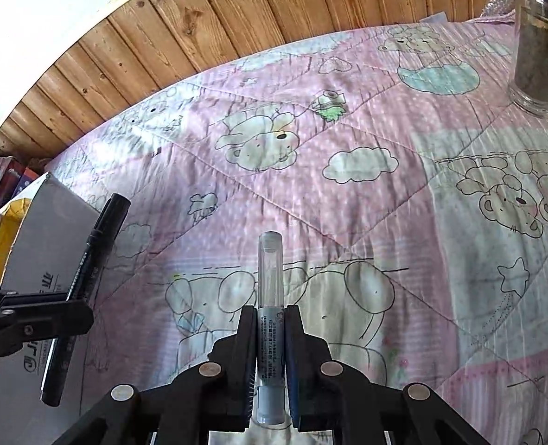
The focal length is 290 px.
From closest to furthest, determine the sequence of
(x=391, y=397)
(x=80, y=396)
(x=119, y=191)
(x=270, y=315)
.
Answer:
(x=391, y=397) → (x=270, y=315) → (x=80, y=396) → (x=119, y=191)

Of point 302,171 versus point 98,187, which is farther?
point 98,187

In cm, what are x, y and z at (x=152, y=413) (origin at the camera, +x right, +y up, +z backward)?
(-3.4, -5.2, -6.1)

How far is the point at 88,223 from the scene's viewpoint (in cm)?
28.3

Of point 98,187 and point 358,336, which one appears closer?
point 358,336

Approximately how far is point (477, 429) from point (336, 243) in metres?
0.17

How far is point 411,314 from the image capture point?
0.17 m

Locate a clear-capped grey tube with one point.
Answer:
[270, 297]

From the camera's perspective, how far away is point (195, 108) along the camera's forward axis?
403 millimetres

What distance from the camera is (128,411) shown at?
2.20 inches

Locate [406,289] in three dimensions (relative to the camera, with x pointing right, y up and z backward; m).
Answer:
(0.092, -0.045, -0.179)

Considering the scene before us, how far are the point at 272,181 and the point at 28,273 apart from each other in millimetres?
261

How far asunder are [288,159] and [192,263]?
0.14 m

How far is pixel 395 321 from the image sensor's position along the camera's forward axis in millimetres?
170

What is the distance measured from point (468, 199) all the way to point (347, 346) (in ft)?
0.49

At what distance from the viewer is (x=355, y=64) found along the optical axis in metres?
0.34

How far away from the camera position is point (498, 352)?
129mm

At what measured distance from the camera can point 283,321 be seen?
10.8 centimetres
